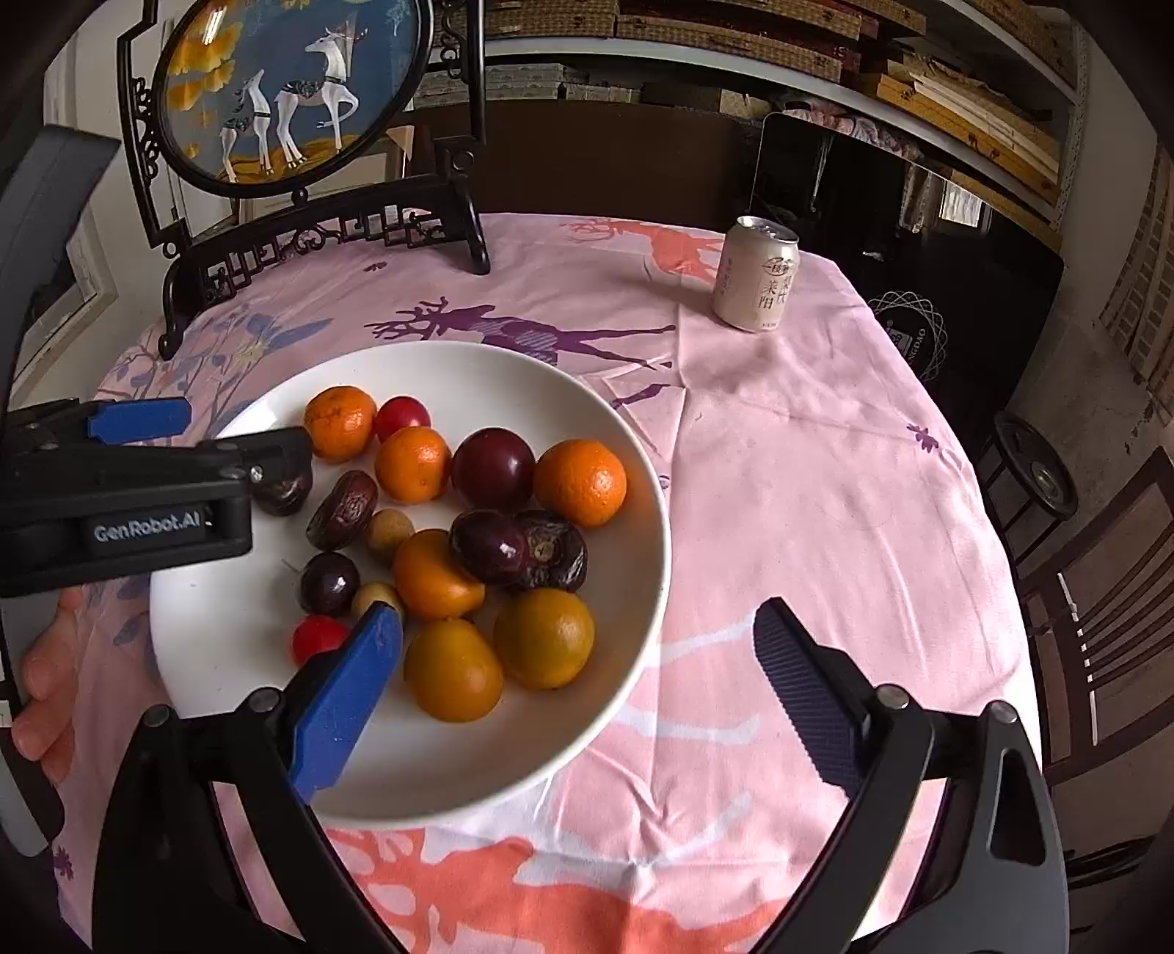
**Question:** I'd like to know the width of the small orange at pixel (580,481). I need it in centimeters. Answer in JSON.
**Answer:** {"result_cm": 4.0}

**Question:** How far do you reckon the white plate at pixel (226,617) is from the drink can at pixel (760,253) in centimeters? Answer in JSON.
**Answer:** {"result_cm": 41.9}

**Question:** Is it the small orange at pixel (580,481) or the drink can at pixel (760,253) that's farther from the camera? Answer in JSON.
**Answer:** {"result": "drink can"}

